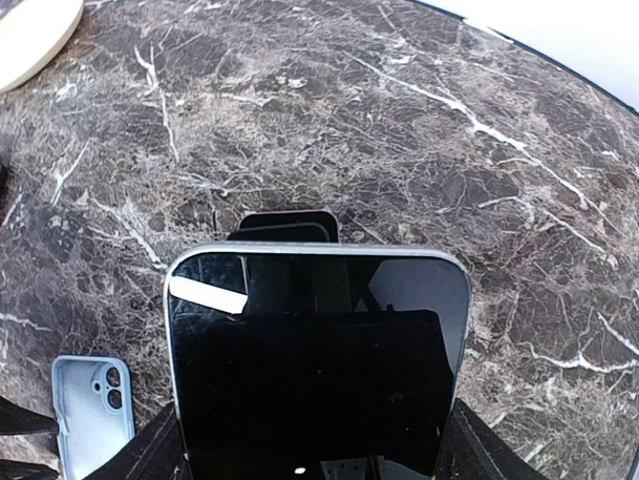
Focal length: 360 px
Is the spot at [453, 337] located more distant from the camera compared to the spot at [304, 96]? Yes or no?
no
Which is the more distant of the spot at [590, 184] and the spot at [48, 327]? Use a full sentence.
Depth comparison of the spot at [590, 184] and the spot at [48, 327]: the farther is the spot at [590, 184].
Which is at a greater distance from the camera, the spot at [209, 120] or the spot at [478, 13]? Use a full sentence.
When the spot at [209, 120] and the spot at [478, 13] are compared by camera distance, the farther is the spot at [478, 13].
